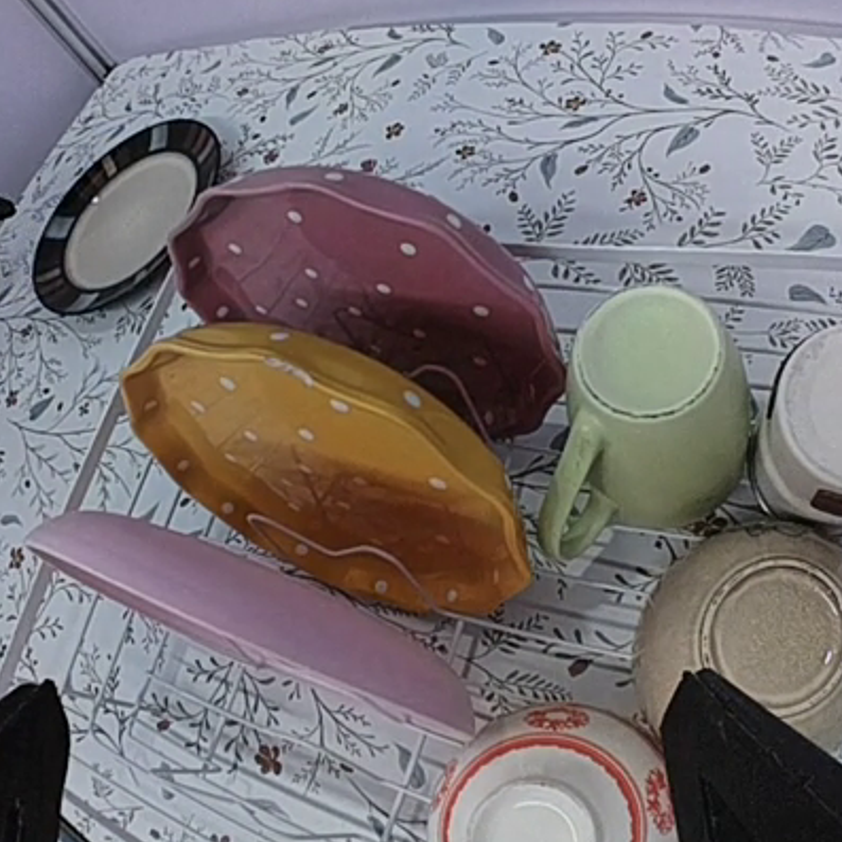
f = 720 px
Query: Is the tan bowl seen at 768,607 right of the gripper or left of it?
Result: right
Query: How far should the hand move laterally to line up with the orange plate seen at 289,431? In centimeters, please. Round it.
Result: 3 cm to the left
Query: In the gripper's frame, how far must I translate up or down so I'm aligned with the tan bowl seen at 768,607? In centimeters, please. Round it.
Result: 9 cm down
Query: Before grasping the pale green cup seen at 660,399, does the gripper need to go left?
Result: no
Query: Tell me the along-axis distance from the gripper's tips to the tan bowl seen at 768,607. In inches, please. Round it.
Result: 4 in
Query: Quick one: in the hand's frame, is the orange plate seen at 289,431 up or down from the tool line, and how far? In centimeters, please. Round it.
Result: 7 cm down
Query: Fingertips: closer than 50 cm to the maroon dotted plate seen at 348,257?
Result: yes
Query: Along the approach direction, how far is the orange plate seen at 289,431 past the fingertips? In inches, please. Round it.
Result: 8 in
